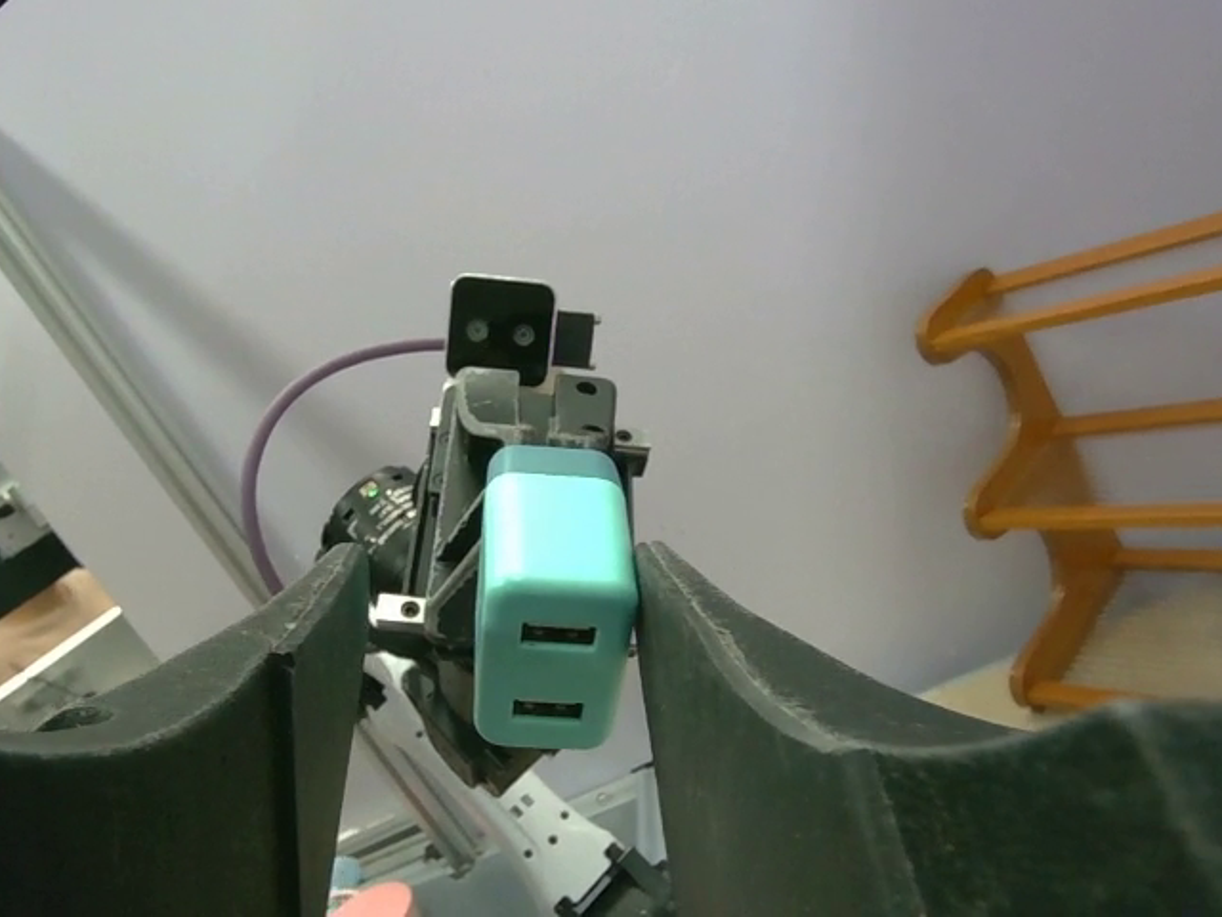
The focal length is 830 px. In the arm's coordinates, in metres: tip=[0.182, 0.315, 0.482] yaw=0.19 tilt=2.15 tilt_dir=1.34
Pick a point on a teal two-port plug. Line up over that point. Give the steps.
Teal two-port plug: at (558, 597)
Spot straight below the gripper: (501, 556)
Error right in the image ≈ 0.007 m
Error up in the image ≈ -0.016 m
Image right, in the arm's axes = (cos(yaw), sin(yaw)) = (cos(0.19), sin(0.19)) = (0.982, 0.189)
Image up, in the arm's axes = (-sin(yaw), cos(yaw)) = (-0.189, 0.982)
Move = error right × image right + error up × image up = 0.007 × (0.982, 0.189) + (-0.016) × (-0.189, 0.982) = (0.010, -0.014) m
Target = tip + move = (0.182, 0.315) + (0.010, -0.014) = (0.192, 0.301) m
Length of the move = √(0.010² + (-0.014)²) = 0.017 m
Lined up before the move (within 0.02 m)? 0.017 < 0.02, so yes
